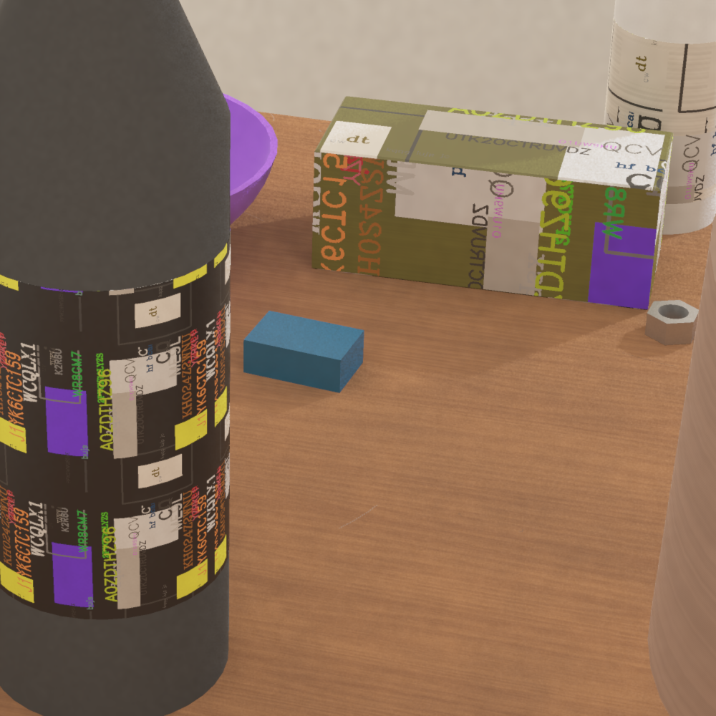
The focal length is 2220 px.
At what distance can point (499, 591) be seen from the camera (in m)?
0.746

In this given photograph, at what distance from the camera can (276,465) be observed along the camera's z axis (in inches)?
31.90

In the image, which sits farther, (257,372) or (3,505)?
(257,372)

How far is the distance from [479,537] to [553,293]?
18.3cm

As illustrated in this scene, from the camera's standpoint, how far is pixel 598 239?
0.912m

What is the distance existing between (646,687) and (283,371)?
22.2 centimetres

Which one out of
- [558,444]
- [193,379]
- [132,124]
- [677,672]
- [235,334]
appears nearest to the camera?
[677,672]

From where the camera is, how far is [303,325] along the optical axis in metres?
0.873

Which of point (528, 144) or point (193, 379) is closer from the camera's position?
point (193, 379)

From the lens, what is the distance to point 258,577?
0.748 metres

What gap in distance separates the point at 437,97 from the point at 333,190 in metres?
0.468

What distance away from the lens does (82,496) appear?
0.636 metres

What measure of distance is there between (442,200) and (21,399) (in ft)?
1.078

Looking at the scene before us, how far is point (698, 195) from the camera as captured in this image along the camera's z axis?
0.982m

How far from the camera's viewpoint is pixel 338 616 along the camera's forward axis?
0.730 meters

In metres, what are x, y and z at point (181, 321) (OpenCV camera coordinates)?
(-0.049, -0.010, 0.620)

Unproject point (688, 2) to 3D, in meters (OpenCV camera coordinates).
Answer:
(0.139, -0.150, 0.935)
